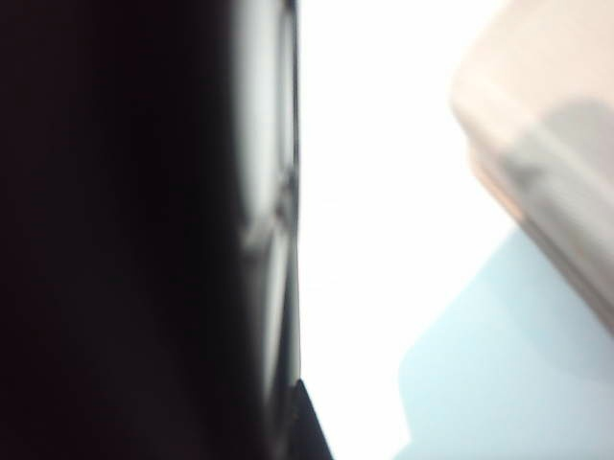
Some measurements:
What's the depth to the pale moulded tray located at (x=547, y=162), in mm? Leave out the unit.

141

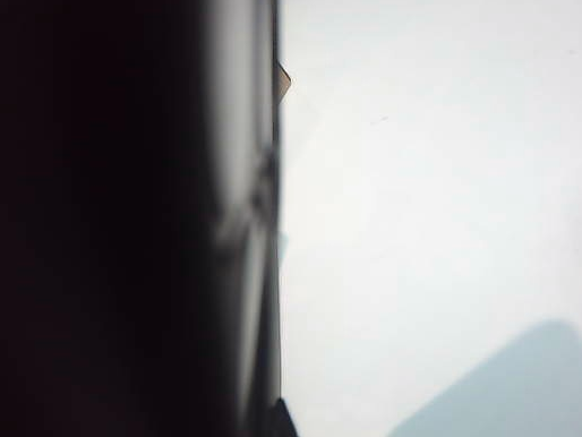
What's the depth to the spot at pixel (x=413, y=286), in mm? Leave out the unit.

289

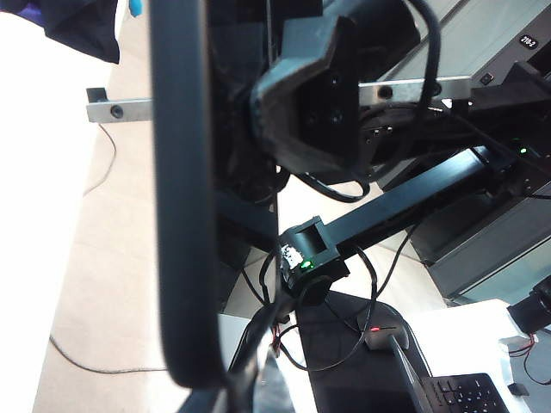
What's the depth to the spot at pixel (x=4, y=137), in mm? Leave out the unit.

443

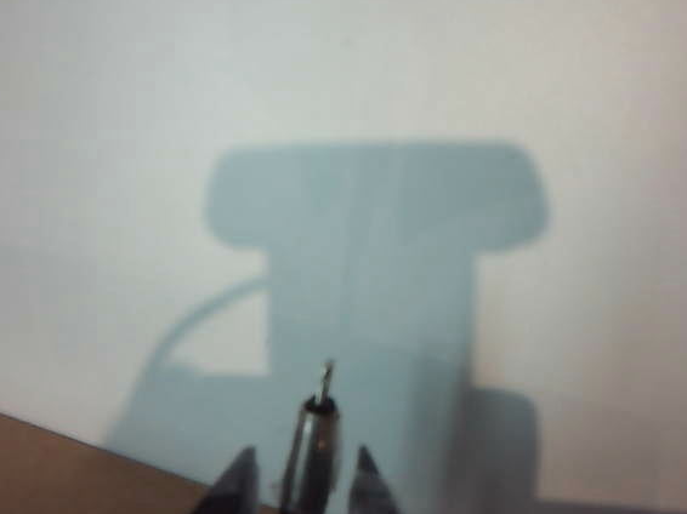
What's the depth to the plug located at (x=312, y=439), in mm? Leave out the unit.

93

